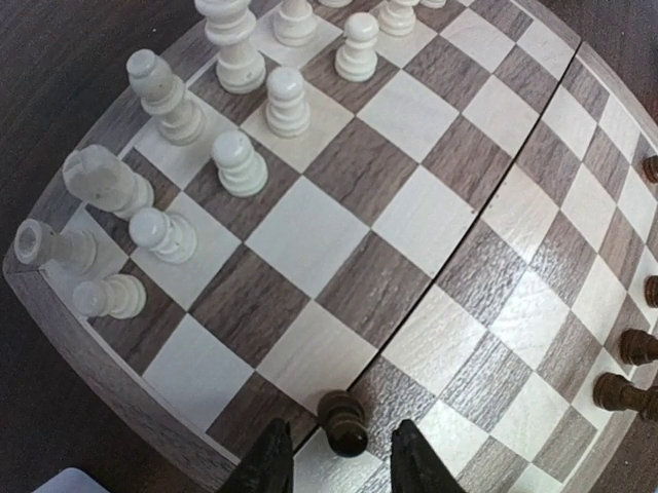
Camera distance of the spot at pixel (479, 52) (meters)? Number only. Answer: 0.129
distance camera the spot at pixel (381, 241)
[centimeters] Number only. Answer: 11.6
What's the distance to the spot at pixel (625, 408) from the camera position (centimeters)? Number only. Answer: 10.3
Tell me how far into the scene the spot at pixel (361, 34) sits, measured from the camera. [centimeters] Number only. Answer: 9.8
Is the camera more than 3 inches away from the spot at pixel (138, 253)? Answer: Yes.
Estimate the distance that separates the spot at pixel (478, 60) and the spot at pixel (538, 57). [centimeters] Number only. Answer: 3.9
